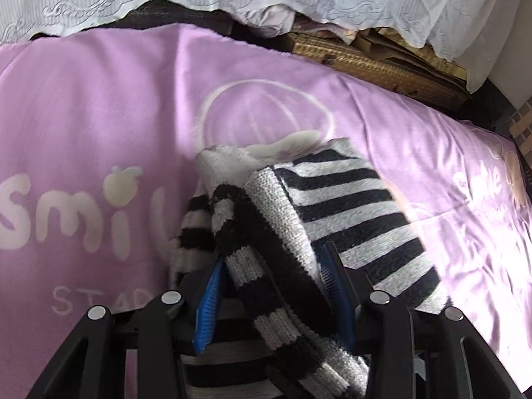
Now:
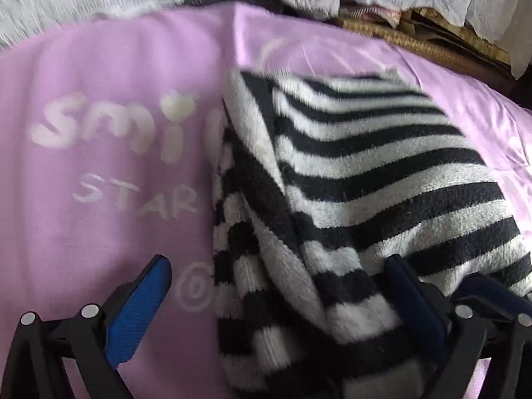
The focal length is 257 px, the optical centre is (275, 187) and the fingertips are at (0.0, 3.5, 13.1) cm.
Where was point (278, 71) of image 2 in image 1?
[220, 139]
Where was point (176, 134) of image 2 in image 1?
[123, 224]
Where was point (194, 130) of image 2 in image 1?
[139, 216]
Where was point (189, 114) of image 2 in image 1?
[132, 196]
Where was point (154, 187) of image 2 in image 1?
[114, 289]
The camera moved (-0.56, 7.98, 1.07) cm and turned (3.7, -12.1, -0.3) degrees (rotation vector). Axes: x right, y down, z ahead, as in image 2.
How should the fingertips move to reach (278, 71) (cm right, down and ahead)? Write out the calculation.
In image 1: (220, 139)
Lens distortion: too large to triangulate
Depth by eye ≈ 24.3 cm
Right of the camera ≈ 0.3 cm
Down from the camera ≈ -11.8 cm
From the fingertips = (right, down, depth) − fingertips = (0.3, -11.8, 24.3) − (0.0, 3.5, 13.1) = (0.3, -15.3, 11.2) cm
Between the fingers? no
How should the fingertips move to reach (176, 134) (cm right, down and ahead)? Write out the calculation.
In image 1: (123, 224)
Lens distortion: too large to triangulate
Depth by eye ≈ 17.4 cm
Right of the camera ≈ -7.2 cm
Down from the camera ≈ -3.9 cm
From the fingertips = (right, down, depth) − fingertips = (-7.2, -3.9, 17.4) − (0.0, 3.5, 13.1) = (-7.2, -7.4, 4.3) cm
Between the fingers? no
